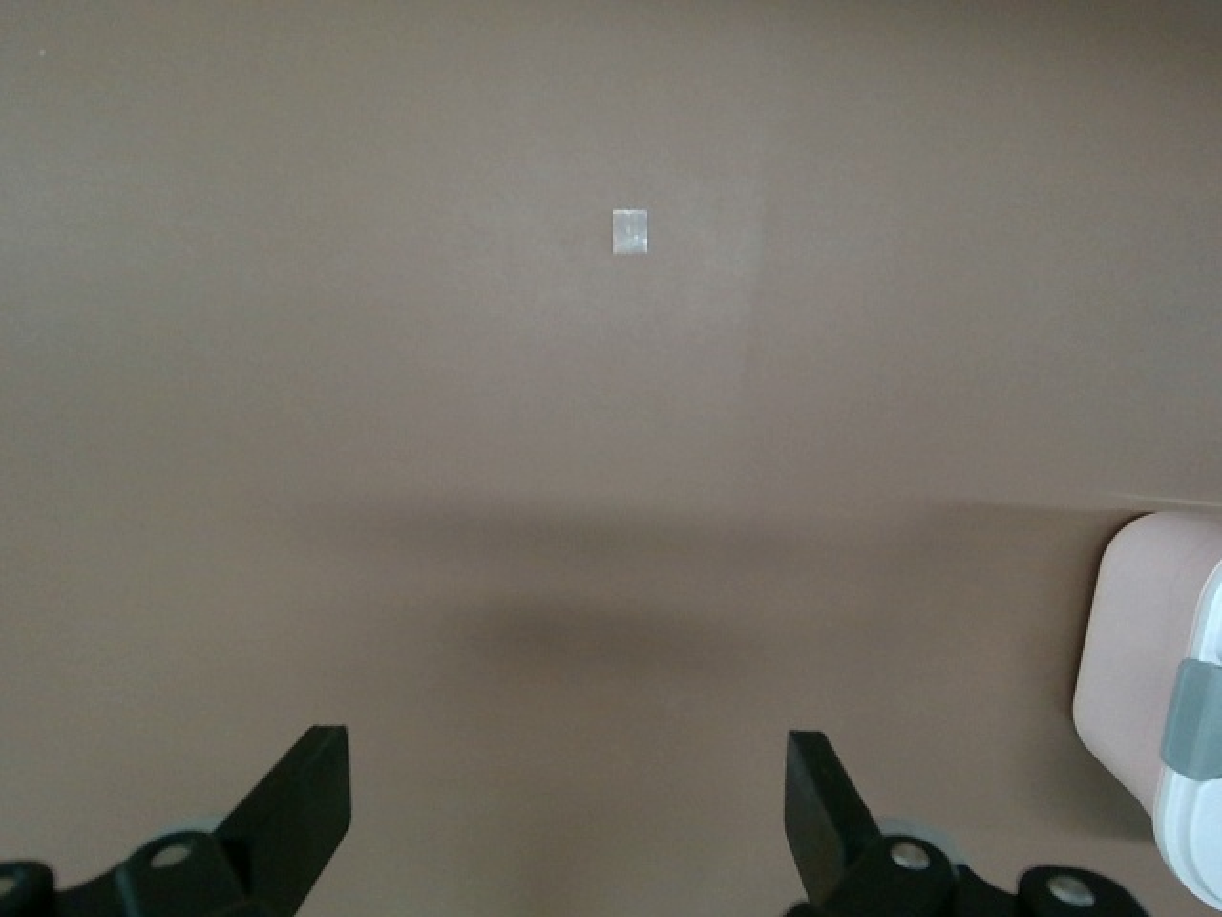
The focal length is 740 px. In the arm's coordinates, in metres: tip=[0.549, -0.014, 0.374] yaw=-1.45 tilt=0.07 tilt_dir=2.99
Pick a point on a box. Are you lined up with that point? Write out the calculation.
Box: pixel (1156, 660)
Spot straight below the gripper: (613, 471)
Offset right in the image ~ 0.329 m
Offset up in the image ~ -0.104 m
Image right, in the arm's axes = (cos(yaw), sin(yaw)) = (cos(-1.45), sin(-1.45)) = (0.121, -0.993)
Image up, in the arm's axes = (-sin(yaw), cos(yaw)) = (0.993, 0.121)
Move = offset right * image right + offset up * image up = 0.329 * (0.121, -0.993) + (-0.104) * (0.993, 0.121) = (-0.063, -0.339) m
Target = tip + move = (0.549, -0.014) + (-0.063, -0.339) = (0.486, -0.353) m
Length of the move = sqrt((-0.063)**2 + (-0.339)**2) = 0.345 m
Lined up (within 0.02 m)? 0.345 >= 0.02, so no
